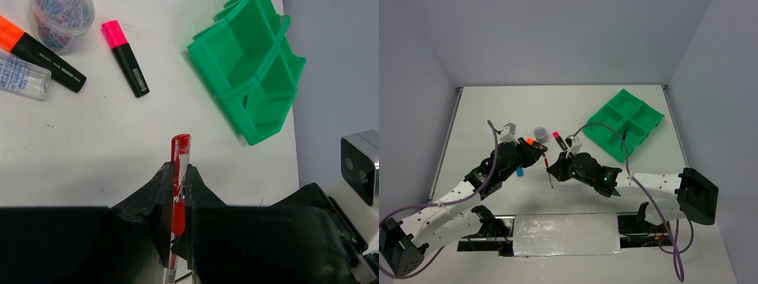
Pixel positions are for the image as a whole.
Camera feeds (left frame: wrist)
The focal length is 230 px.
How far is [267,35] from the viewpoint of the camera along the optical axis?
472mm

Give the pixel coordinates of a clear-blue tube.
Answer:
(20, 75)

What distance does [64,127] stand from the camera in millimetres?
268

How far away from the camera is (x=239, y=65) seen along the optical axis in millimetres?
499

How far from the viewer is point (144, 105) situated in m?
0.34

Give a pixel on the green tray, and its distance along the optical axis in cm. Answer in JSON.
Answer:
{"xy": [260, 127], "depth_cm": 50.0}

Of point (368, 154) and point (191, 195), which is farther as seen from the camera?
point (368, 154)

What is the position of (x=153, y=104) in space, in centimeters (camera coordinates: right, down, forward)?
(-5.5, -6.1, 35.7)

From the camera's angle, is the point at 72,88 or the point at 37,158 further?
the point at 72,88

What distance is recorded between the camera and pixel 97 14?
0.30 metres

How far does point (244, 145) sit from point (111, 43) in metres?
0.34

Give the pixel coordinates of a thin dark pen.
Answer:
[244, 101]

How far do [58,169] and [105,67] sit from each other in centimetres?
14.3

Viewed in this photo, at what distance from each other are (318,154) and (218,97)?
42.8 cm

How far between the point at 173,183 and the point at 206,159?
1.030ft

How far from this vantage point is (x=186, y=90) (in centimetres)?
40.7

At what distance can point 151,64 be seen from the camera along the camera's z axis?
0.36 metres

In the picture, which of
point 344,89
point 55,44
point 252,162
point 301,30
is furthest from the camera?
point 301,30

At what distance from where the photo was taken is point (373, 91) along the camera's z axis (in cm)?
60.2

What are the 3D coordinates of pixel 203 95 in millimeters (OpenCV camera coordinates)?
(26, -91, 437)

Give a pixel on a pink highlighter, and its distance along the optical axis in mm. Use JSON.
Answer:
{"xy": [126, 57], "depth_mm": 313}
